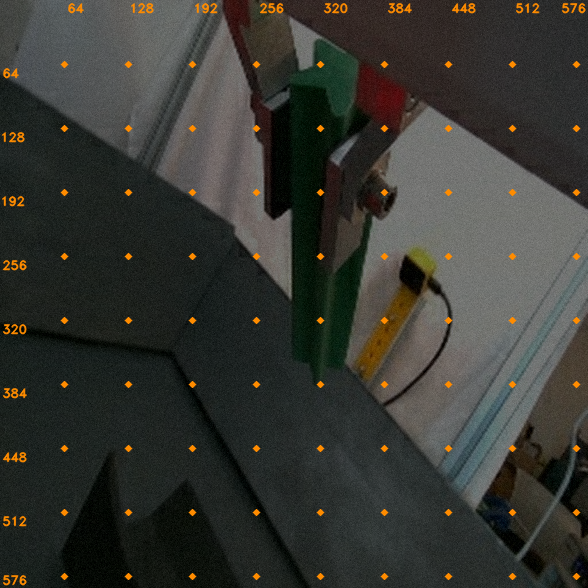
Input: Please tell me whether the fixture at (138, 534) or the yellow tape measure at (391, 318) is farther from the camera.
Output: The yellow tape measure
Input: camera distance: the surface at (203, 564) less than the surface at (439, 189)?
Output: Yes
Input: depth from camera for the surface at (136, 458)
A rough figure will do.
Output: Roughly 38 centimetres
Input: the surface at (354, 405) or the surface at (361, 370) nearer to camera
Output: The surface at (354, 405)
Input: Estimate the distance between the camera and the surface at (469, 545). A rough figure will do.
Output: Roughly 42 centimetres
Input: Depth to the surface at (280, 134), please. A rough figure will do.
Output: Roughly 12 centimetres
